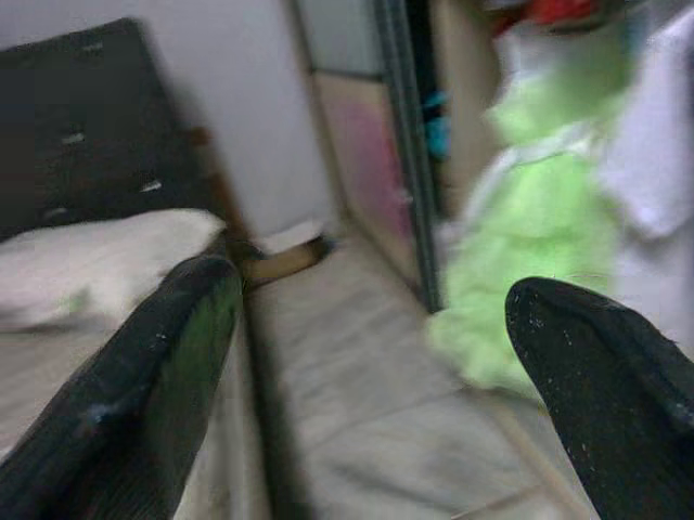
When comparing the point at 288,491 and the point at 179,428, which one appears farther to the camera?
the point at 288,491

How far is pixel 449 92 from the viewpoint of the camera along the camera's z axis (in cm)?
92.1

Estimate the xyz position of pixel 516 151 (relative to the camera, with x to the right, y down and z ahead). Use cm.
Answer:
(27.2, -17.7, 71.8)

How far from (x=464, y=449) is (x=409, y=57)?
2.584 feet

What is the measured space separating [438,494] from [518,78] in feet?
2.404

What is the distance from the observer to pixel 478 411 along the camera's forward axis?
94.6 centimetres

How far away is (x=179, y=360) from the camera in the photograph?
2.67 inches

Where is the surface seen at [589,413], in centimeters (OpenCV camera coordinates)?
(4.0, 2.6, 7.4)

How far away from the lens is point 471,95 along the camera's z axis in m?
0.887

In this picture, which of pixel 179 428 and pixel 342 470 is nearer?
pixel 179 428

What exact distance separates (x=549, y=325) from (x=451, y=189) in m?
0.993

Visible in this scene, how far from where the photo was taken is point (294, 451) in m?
0.929

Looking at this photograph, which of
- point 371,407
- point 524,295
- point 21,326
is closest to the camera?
point 524,295

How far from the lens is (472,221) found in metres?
0.804

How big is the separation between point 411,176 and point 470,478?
0.624m

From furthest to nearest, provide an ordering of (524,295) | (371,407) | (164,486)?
(371,407), (524,295), (164,486)

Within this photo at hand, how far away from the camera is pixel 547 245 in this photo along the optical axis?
0.694 meters

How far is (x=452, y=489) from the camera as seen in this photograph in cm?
82.4

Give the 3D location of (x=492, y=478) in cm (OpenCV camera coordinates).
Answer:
(27.3, 41.7, 83.9)

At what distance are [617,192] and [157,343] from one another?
545 mm

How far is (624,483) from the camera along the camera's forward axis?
67 mm
